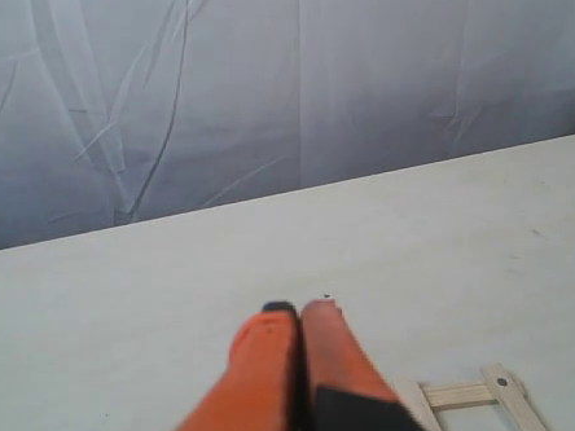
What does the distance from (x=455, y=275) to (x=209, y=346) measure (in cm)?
25.7

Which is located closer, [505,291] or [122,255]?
[505,291]

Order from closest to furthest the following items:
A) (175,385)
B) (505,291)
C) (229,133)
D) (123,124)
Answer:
(175,385)
(505,291)
(123,124)
(229,133)

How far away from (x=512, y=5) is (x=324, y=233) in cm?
44.4

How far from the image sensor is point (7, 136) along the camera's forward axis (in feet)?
2.534

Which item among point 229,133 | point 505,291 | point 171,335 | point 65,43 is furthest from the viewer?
point 229,133

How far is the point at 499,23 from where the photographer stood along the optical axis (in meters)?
0.885

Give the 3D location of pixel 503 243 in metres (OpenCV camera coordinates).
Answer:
(0.233, 0.030, 0.693)

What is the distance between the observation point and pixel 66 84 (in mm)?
753

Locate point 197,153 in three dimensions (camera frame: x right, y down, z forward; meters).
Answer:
(-0.121, -0.084, 0.856)

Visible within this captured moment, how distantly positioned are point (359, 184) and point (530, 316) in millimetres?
277

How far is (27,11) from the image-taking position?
0.694 m

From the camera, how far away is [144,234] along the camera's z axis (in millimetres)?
710

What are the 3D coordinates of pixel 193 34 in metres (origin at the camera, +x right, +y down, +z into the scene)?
(-0.113, -0.219, 0.761)

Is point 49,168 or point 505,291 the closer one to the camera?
point 505,291

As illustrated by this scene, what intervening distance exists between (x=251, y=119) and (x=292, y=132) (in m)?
0.065

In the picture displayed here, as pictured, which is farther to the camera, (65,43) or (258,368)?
(65,43)

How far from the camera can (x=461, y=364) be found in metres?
0.549

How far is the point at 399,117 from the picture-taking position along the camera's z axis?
0.930 metres

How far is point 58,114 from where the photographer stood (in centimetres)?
77.1

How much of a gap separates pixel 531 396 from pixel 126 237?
0.432 m

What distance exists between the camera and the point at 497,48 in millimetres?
908

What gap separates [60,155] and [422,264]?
46.5cm
